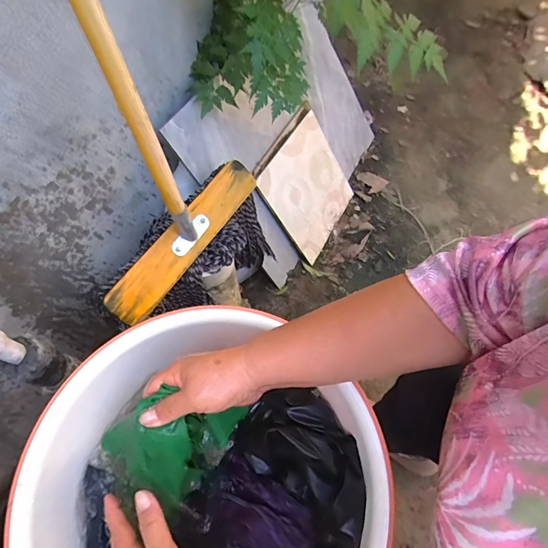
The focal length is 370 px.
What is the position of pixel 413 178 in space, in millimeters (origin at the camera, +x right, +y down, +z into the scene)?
(445, -304, 1171)

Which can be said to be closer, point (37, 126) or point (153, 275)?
point (37, 126)

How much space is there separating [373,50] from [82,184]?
0.57 m

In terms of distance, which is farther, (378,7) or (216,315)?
(378,7)

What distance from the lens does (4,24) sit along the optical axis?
421 mm

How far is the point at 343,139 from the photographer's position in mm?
1140

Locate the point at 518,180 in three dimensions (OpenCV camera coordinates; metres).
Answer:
(0.759, -0.291, 1.140)

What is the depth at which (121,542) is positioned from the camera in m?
0.34

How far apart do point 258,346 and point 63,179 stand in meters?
0.45

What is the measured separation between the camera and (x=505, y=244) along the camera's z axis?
0.925ft

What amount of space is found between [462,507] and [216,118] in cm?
75.6

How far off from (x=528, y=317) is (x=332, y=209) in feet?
2.78

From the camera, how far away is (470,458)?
0.26 m

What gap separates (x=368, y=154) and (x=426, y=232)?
13.08 inches

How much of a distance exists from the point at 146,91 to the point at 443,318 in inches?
25.84

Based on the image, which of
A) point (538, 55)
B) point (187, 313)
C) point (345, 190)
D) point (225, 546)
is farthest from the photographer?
point (538, 55)

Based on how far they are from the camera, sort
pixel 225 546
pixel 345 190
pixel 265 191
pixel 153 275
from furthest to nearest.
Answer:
pixel 345 190, pixel 265 191, pixel 153 275, pixel 225 546

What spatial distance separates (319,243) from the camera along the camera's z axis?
1.03m

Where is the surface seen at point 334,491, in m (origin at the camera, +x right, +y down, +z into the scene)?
(0.063, 0.227, 0.384)

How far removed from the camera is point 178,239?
0.65m

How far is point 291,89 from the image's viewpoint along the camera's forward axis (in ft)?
2.15

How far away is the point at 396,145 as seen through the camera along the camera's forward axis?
1.24m

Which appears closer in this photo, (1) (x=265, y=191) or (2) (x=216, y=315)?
(2) (x=216, y=315)
